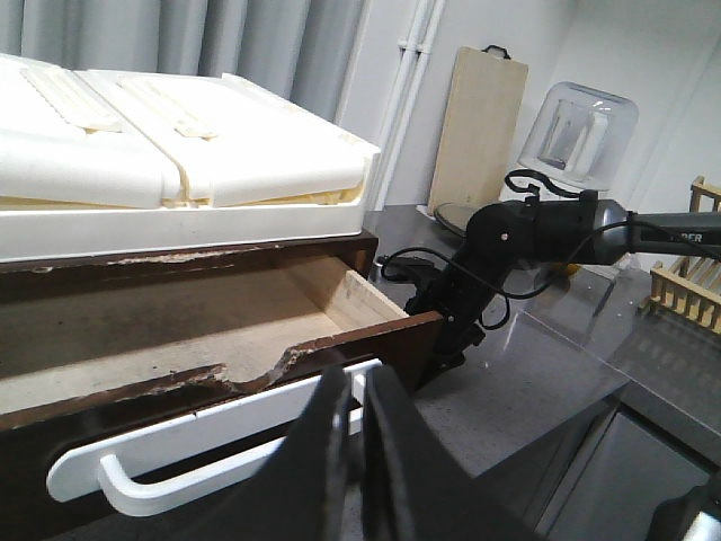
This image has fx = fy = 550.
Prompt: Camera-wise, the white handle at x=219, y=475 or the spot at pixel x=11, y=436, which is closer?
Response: The spot at pixel x=11, y=436 is closest.

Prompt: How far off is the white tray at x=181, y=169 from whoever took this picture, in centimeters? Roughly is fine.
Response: Estimated at 35 cm.

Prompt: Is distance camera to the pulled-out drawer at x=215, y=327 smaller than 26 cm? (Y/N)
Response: N.

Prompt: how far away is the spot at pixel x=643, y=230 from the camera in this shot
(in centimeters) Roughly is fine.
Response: Close to 44 cm.

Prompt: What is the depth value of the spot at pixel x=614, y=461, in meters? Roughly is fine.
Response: Depth: 0.83 m.

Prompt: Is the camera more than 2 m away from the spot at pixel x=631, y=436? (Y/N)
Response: N.

